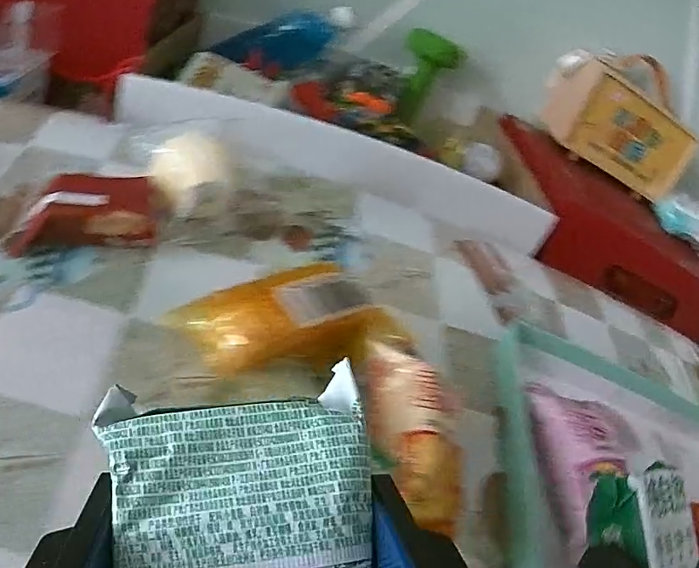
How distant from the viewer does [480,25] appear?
0.64m

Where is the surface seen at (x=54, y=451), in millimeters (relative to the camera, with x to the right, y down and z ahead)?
(-115, 65, 175)

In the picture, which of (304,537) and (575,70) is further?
(575,70)

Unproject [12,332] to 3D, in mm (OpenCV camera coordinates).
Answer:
(-156, 19, 207)

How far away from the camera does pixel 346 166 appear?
17.08 inches

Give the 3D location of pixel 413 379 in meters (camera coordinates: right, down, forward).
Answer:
(0.029, 0.041, 0.227)

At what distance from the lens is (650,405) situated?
0.35 meters

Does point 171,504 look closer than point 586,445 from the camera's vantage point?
Yes

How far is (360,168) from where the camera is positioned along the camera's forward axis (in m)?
0.44

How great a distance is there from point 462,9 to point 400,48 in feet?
0.34

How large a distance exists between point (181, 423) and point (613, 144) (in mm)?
703

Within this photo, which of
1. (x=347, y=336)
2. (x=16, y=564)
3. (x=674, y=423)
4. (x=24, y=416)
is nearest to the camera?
(x=16, y=564)

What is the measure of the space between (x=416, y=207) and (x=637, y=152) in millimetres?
410

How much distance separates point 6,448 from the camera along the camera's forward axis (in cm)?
16.6

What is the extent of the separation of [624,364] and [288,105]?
16.71 inches

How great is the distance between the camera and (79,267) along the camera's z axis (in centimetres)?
25.2

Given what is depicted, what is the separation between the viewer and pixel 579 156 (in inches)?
26.29

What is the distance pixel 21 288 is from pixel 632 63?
784 mm

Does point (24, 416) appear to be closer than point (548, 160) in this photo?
Yes

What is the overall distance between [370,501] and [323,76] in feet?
1.94

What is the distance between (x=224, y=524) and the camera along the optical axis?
9.0cm

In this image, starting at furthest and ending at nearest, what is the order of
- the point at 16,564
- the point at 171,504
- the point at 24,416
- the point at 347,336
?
1. the point at 347,336
2. the point at 24,416
3. the point at 16,564
4. the point at 171,504

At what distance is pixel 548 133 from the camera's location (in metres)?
0.71
